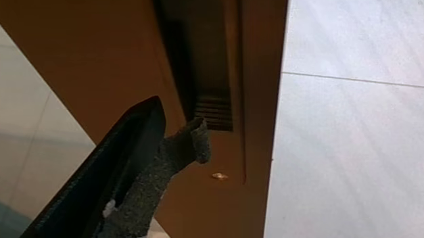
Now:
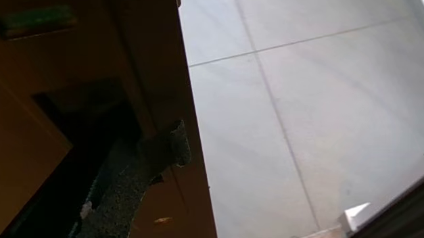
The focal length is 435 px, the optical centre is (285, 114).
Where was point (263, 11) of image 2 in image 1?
out of view
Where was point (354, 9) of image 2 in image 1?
out of view
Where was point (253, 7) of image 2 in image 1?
out of view
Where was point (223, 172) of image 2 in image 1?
[378, 190]
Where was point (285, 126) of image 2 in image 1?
out of view
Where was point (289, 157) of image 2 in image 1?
out of view
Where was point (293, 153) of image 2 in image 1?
out of view
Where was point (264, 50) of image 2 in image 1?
out of view
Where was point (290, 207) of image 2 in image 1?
out of view
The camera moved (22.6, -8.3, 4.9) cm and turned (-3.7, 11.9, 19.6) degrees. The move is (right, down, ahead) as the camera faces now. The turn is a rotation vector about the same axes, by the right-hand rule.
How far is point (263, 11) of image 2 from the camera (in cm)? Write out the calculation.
In image 1: out of view, so can't triangulate
Depth by eye: about 144.1 cm
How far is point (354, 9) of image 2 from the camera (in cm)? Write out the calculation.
In image 1: out of view, so can't triangulate
Depth by eye: about 149.3 cm
